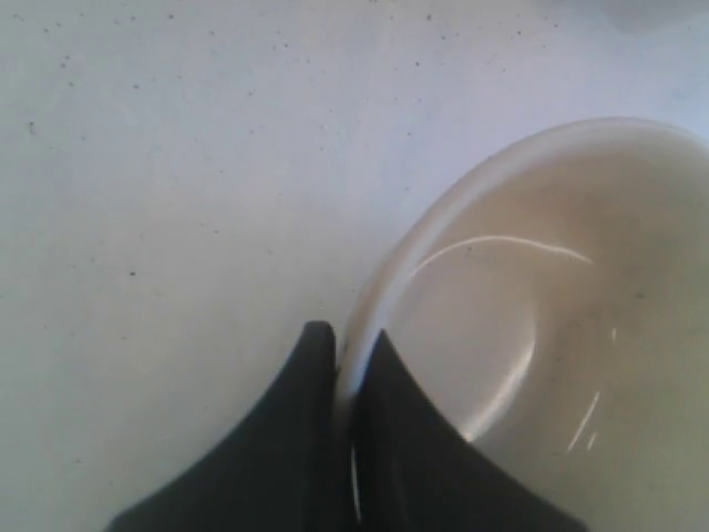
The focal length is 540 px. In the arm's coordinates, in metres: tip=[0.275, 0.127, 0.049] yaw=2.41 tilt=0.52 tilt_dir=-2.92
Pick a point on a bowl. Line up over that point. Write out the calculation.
Bowl: pixel (554, 311)
Where the gripper would land: (296, 355)
Offset right in the image ≈ 0.075 m
Offset up in the image ≈ 0.015 m
Image right, in the arm's axes = (cos(yaw), sin(yaw)) = (cos(2.41), sin(2.41)) = (-0.744, 0.668)
Image up, in the arm's axes = (-sin(yaw), cos(yaw)) = (-0.668, -0.744)
Move = offset right * image right + offset up * image up = 0.075 * (-0.744, 0.668) + 0.015 * (-0.668, -0.744) = (-0.066, 0.039) m
New position = tip + move = (0.275, 0.127) + (-0.066, 0.039) = (0.209, 0.166) m
Length of the move = sqrt((-0.066)^2 + 0.039^2) = 0.077 m
Lined up before the move (within 0.02 m)? 0.077 >= 0.02, so no
